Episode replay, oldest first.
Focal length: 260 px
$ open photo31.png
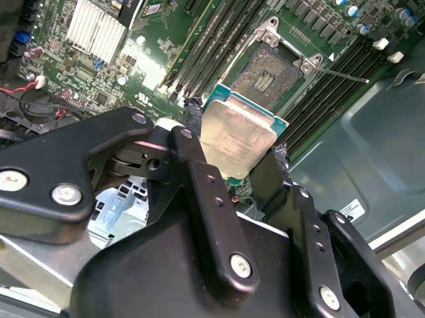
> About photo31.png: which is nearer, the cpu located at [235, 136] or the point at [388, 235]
the cpu located at [235, 136]
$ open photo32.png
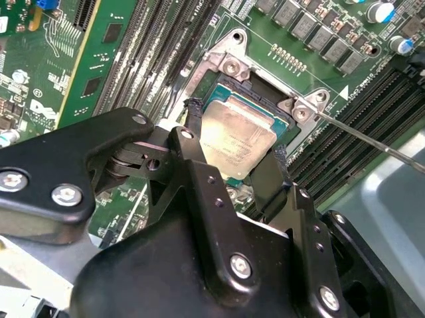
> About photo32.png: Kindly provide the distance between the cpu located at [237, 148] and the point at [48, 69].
114 mm
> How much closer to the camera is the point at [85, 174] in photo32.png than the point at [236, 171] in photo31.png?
88 mm
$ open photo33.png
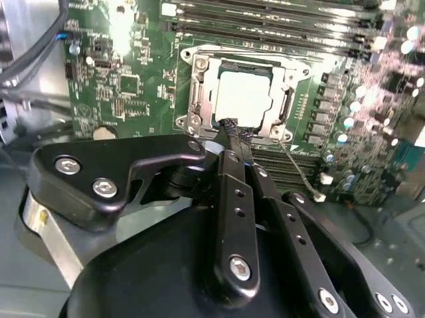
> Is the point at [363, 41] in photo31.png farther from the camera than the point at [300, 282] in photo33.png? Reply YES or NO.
YES
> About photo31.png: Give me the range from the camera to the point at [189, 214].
77 mm
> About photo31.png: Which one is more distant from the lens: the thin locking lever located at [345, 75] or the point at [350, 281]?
the thin locking lever located at [345, 75]
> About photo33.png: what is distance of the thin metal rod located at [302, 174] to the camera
244 mm
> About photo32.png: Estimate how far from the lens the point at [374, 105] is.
146 mm
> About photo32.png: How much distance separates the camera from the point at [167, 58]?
137 mm
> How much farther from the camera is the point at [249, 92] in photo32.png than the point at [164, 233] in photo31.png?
76 mm
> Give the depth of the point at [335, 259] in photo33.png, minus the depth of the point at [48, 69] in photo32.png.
-52 mm
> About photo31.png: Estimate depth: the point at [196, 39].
241 mm
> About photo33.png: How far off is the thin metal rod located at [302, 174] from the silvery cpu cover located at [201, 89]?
120 mm
